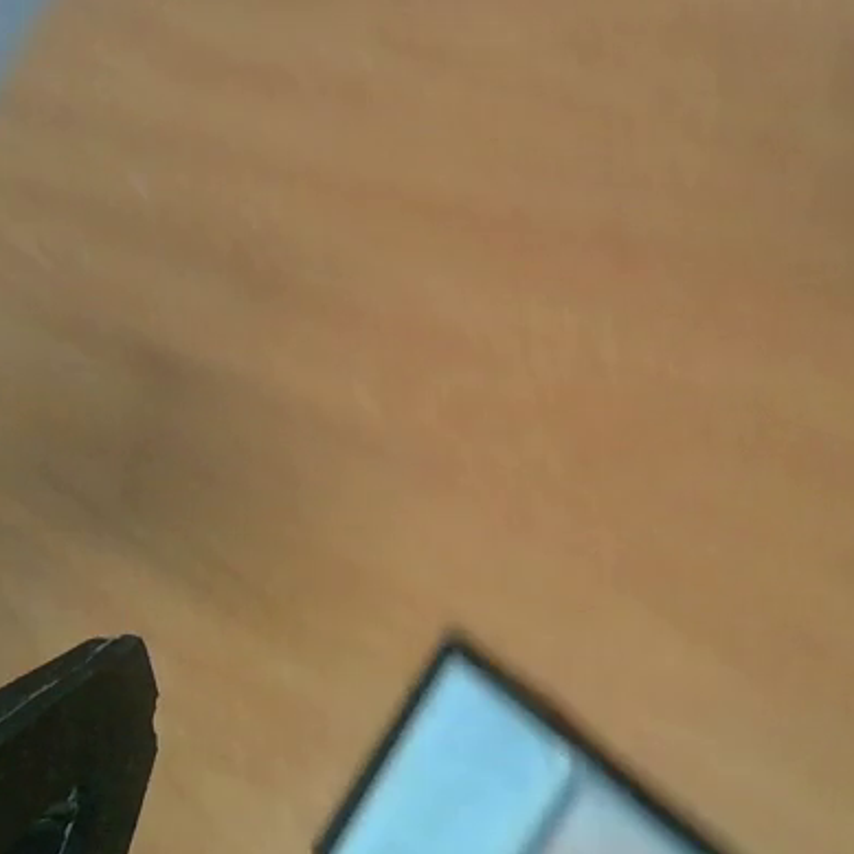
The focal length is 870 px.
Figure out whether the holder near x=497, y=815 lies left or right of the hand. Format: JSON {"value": "left"}
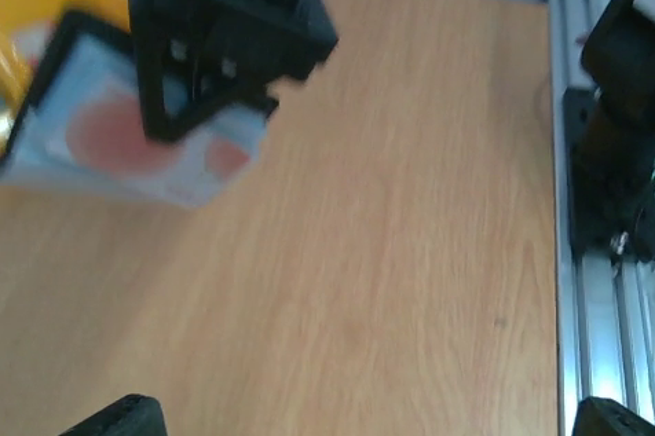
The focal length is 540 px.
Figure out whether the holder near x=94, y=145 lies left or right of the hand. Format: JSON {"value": "left"}
